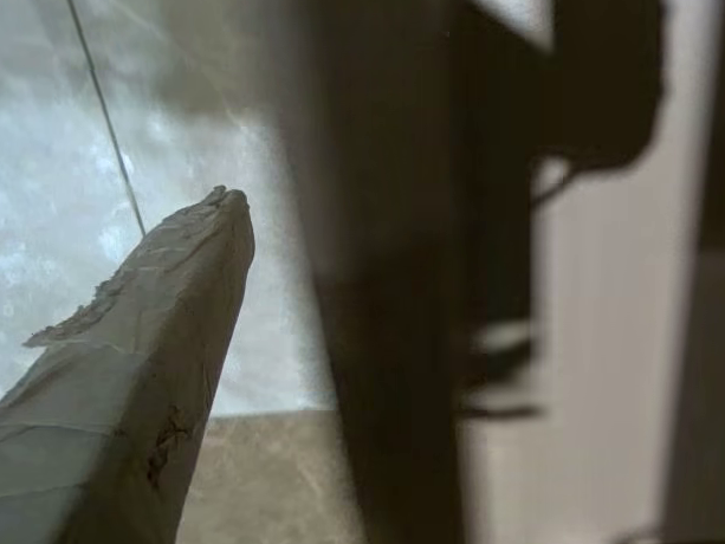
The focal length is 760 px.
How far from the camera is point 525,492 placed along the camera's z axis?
0.408 metres

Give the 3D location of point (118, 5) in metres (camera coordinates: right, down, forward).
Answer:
(-0.164, -0.184, 0.560)

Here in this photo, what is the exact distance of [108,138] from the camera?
615 mm

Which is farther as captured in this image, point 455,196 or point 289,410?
point 289,410

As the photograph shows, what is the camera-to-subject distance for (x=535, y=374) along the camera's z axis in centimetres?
36.5

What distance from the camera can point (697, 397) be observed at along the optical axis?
0.366 metres

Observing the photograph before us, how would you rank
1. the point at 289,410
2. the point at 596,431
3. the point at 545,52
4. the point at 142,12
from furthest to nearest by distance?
the point at 289,410 > the point at 142,12 > the point at 596,431 > the point at 545,52

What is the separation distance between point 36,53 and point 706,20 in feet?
1.566

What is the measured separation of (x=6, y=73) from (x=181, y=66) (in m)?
0.125

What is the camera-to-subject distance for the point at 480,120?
0.987 feet

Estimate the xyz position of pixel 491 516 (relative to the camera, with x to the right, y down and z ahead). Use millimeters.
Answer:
(72, 136, 420)

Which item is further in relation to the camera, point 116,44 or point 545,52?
point 116,44

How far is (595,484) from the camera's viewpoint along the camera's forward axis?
40.2 cm

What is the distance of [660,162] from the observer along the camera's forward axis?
0.303 meters

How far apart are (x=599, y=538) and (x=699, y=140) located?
0.807ft

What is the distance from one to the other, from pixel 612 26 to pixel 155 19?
0.379 meters

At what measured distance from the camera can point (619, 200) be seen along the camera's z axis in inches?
12.34

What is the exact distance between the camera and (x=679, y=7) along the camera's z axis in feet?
0.883

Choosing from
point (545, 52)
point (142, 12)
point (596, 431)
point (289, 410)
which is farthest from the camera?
point (289, 410)

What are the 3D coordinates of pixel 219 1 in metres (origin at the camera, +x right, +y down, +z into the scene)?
(-0.096, -0.187, 0.552)

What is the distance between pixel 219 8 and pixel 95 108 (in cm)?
12.4

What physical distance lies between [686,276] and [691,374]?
2.31 inches

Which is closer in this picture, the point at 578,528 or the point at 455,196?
the point at 455,196
